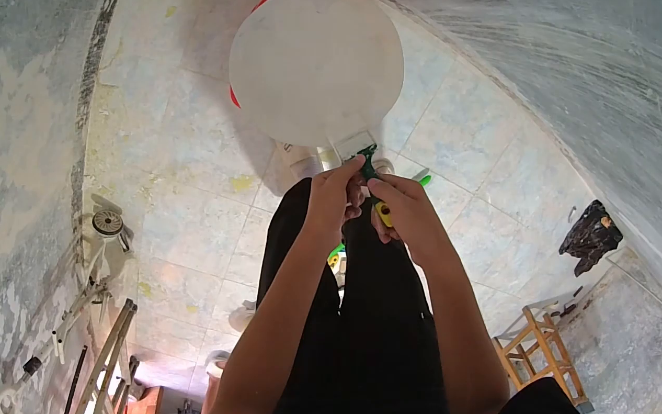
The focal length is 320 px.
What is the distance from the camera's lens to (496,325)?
1783mm

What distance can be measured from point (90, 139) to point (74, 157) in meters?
0.09

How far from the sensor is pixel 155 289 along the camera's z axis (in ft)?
4.23

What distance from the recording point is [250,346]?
1.145ft

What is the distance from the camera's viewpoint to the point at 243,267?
1277 millimetres

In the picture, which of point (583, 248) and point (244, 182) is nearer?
point (244, 182)

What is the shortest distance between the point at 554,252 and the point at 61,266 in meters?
2.37

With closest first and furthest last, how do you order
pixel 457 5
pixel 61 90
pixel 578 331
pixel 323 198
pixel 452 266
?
1. pixel 452 266
2. pixel 323 198
3. pixel 457 5
4. pixel 61 90
5. pixel 578 331

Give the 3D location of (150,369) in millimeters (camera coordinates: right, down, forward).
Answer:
(-1149, 1007, 1618)

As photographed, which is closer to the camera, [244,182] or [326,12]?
[326,12]

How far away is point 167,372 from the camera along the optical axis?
5.427ft

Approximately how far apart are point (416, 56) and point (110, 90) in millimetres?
981

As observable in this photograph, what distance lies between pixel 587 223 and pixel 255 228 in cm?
172.6

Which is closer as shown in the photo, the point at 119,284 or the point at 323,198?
the point at 323,198

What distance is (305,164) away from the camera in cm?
101.6

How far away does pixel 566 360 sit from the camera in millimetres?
1423

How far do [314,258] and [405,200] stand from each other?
138 mm

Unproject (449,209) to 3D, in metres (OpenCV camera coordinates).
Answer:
(0.479, 0.005, 1.246)

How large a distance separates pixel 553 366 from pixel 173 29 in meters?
2.37

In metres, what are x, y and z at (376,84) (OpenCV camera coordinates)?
(0.072, -0.195, 0.480)

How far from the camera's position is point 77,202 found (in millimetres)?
948

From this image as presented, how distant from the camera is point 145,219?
43.08 inches

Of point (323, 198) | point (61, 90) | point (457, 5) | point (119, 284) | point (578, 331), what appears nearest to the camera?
point (323, 198)
